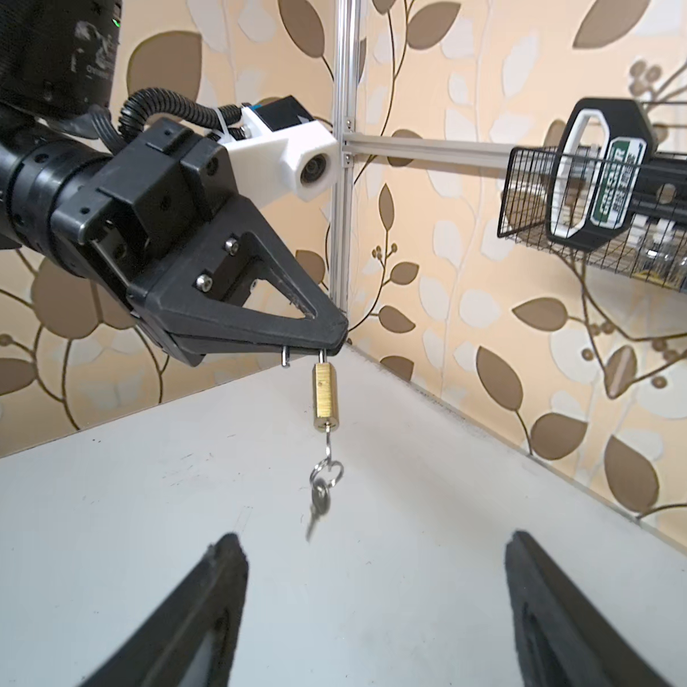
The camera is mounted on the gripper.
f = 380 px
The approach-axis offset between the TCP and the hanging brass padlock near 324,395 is 0.077 metres.
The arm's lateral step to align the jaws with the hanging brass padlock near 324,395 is 0.021 metres to the left.
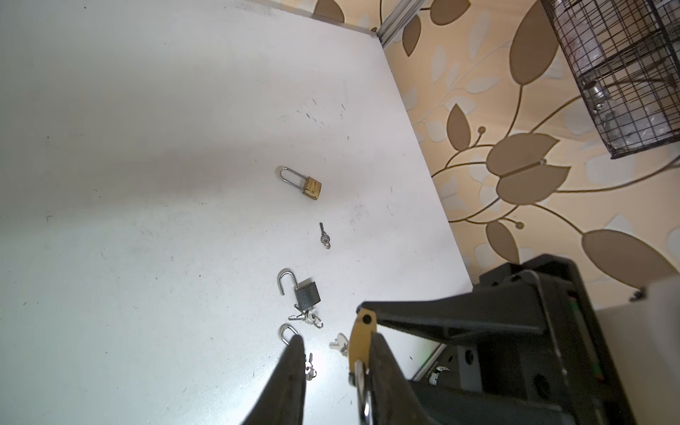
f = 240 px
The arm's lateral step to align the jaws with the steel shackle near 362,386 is 0.010 metres to the right.
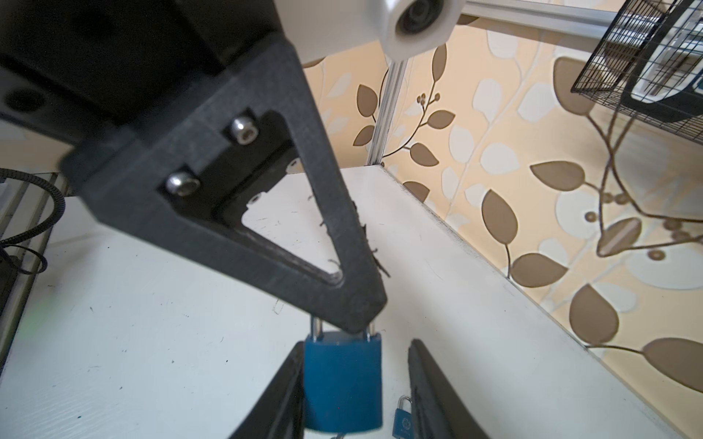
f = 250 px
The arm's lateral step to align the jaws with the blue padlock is 0.004 metres to the left.
